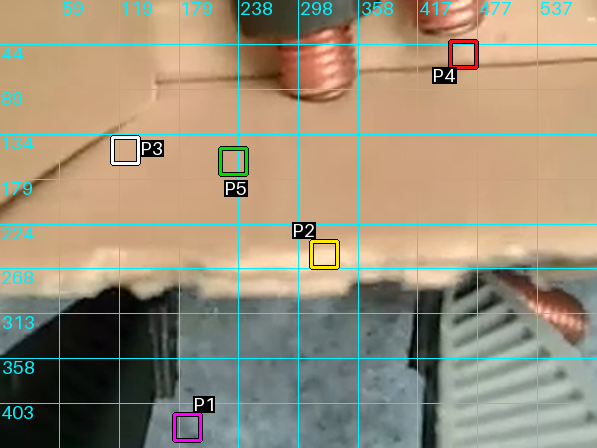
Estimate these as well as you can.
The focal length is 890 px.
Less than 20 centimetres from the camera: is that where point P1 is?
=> Yes
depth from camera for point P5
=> Around 8.8 centimetres
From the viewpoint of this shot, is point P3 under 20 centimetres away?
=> Yes
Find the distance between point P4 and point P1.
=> Around 6.7 centimetres
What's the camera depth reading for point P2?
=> Around 7.3 centimetres
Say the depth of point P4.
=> Around 11.1 centimetres
